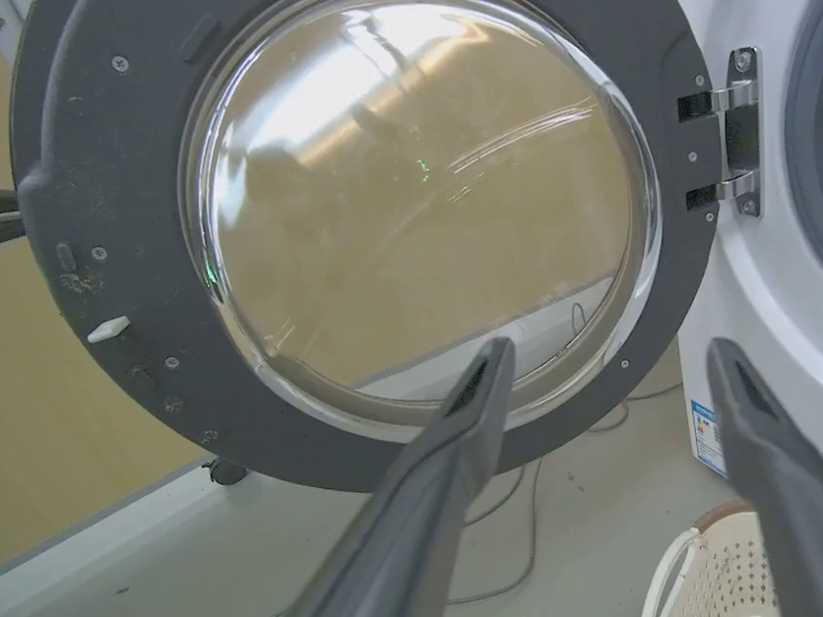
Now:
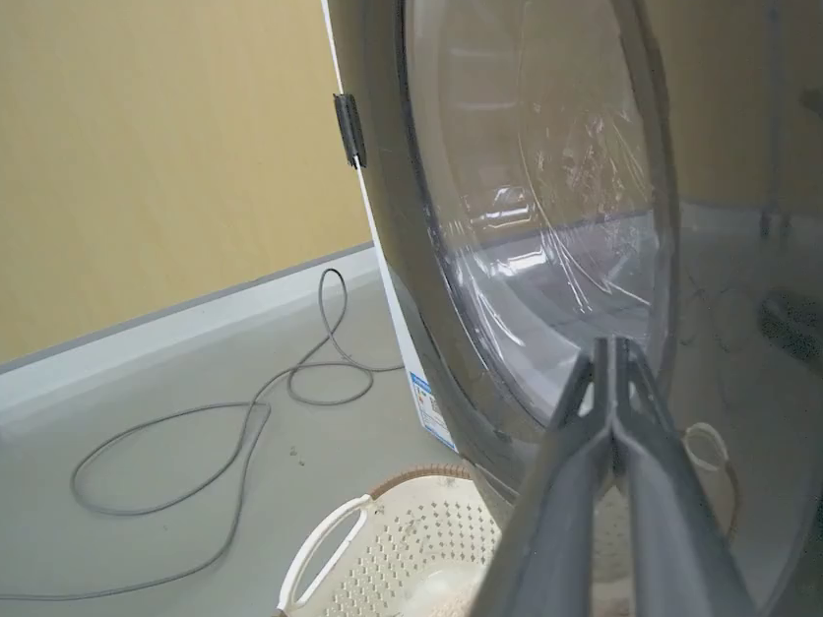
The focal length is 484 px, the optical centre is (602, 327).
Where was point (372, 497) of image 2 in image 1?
[699, 531]
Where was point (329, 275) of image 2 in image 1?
[575, 308]
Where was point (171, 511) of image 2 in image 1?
[476, 526]
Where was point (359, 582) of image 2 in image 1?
out of view
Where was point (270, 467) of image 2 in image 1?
[553, 491]
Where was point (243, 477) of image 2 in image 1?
[532, 499]
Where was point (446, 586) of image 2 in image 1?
out of view
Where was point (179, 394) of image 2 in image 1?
hidden
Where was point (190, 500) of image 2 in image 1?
[490, 517]
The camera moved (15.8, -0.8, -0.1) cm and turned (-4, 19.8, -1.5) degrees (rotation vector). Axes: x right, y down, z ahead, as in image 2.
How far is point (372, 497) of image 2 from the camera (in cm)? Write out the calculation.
In image 1: (699, 531)
Lens distortion: small
With the camera's turn undone = (699, 531) rotated by (4, -19.8, 1.5) degrees = (525, 491)
Parallax in x = 525 - 372 = 153 px
Pixels from centre = 525 - 602 = -77 px
Depth = (focal length * move right - pixels from centre * move ahead) / parallax = (484 * 15.8 - (-77) * (-0.1)) / 153 = (7647.2 - 7.7) / 153 = 7639.5 / 153 = 49.9 cm
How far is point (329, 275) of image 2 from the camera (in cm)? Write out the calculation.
In image 1: (575, 308)
Lens distortion: small
With the camera's turn undone = (575, 308) rotated by (4, -19.8, 1.5) degrees = (397, 267)
Parallax in x = 397 - 329 = 68 px
Pixels from centre = 397 - 602 = -205 px
Depth = (focal length * move right - pixels from centre * move ahead) / parallax = (484 * 15.8 - (-205) * (-0.1)) / 68 = (7647.2 - 20.5) / 68 = 7626.7 / 68 = 112.2 cm
